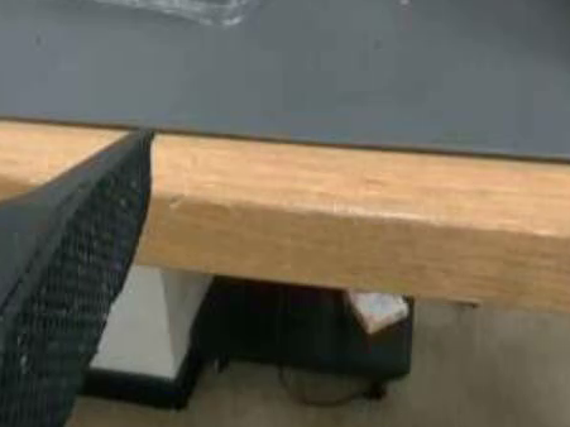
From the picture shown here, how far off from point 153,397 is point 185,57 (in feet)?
3.368

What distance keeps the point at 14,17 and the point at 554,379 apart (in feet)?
3.774

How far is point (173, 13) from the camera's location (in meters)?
0.318

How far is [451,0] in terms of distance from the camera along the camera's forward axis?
1.057ft

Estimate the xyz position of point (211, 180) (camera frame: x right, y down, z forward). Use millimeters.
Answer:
(-22, -8, 190)

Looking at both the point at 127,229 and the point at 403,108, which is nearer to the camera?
the point at 127,229

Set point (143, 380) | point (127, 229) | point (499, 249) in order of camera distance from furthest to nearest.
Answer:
point (143, 380) → point (499, 249) → point (127, 229)

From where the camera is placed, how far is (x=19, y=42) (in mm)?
296

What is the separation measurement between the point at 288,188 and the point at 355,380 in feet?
3.589

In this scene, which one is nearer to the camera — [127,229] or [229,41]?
[127,229]

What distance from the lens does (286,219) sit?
17.5 cm

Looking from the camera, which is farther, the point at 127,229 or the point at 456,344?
the point at 456,344

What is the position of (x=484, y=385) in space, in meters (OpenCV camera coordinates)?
(0.394, 0.254, 1.203)

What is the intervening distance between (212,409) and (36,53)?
99.2 centimetres

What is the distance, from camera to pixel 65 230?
0.312 feet

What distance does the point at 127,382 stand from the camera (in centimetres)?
122.9

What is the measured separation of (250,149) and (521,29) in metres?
0.154

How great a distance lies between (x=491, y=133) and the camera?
19.7 centimetres

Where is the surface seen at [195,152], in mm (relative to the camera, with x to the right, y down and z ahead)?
(-29, -15, 203)

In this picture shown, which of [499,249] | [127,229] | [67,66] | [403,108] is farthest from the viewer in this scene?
[67,66]

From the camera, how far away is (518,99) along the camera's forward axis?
0.712ft

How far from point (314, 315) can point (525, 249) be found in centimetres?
112.8

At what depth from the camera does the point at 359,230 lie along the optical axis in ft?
0.558
